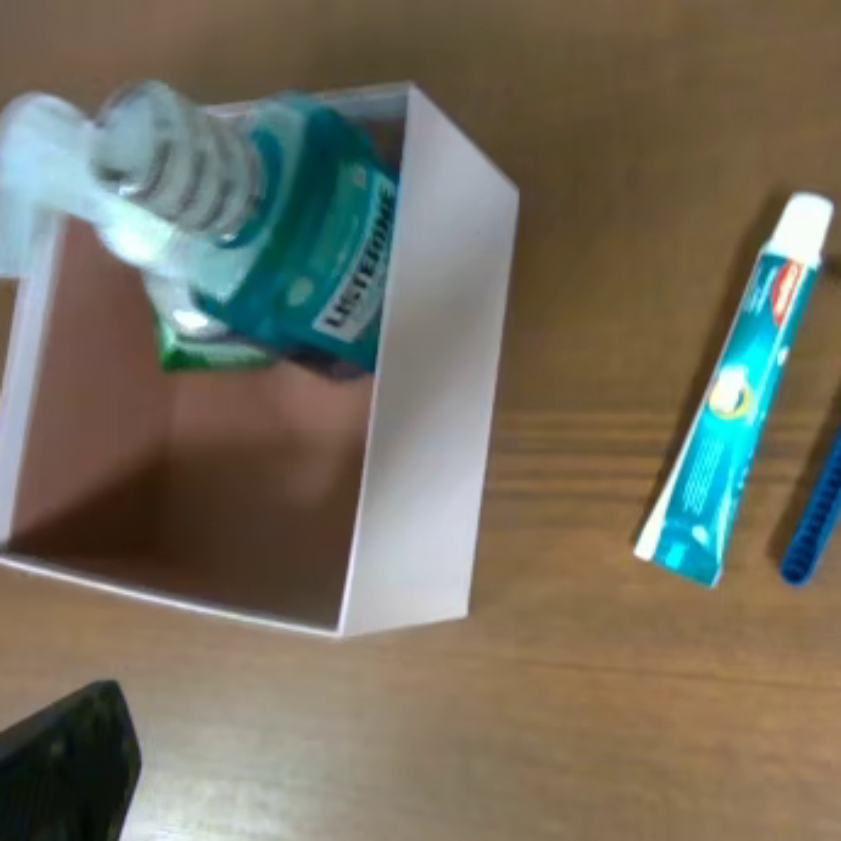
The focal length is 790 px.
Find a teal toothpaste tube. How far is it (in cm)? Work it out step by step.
Pixel: (691, 525)
Endpoints: (674, 570), (800, 193)
Size in pixels = √((800 - 674)² + (570 - 193)²) = 397 px
Physical size ≈ 14.8 cm
Distance = focal length × physical size / size in pixels = 790 × 14.8 / 397 = 29.5 cm
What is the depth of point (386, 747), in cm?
35.3
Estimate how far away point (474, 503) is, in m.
0.34
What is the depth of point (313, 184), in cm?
24.7
